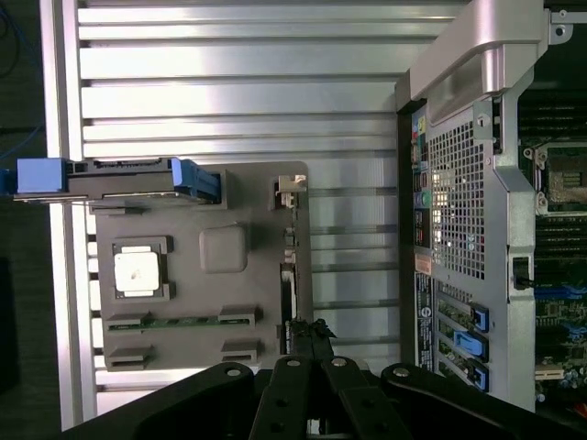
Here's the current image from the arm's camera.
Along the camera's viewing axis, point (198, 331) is thirty-seven centimetres out.
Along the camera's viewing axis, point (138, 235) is thirty-six centimetres out.
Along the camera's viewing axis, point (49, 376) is one hundred twenty-four centimetres out.
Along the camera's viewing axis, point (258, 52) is thirty-seven centimetres out.
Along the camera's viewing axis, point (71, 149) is thirty-seven centimetres out.
